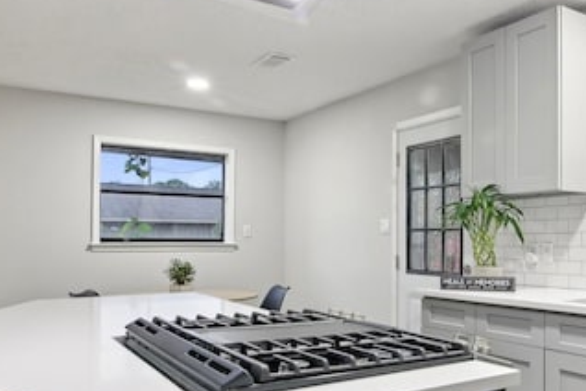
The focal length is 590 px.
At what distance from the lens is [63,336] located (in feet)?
5.86

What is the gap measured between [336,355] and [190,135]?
4.75m

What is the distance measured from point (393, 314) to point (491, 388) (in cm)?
341

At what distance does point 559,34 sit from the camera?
2937 millimetres

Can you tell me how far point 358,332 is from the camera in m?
1.55

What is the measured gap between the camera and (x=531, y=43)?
10.1ft

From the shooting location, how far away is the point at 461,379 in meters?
1.12

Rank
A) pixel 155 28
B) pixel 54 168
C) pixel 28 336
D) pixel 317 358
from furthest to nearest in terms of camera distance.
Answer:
1. pixel 54 168
2. pixel 155 28
3. pixel 28 336
4. pixel 317 358

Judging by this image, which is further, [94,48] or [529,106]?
[94,48]

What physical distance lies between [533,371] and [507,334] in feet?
0.70

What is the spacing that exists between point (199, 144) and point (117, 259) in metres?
1.31

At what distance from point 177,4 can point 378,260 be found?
242cm

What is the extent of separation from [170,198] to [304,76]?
194 cm

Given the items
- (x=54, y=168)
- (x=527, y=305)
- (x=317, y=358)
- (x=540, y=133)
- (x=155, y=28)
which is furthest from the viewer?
(x=54, y=168)

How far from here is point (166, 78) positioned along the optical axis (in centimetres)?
476

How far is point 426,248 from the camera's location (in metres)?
4.29

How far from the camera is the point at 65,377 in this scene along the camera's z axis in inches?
48.7

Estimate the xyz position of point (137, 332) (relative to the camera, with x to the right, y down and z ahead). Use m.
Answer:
(-0.42, 0.38, 1.64)

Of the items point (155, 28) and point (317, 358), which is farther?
point (155, 28)

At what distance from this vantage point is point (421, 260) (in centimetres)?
434

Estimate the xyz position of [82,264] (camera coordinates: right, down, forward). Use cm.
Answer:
(-178, 61, 527)

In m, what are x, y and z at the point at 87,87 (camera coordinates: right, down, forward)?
(-1.62, -0.84, 5.08)

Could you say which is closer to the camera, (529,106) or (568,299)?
(568,299)
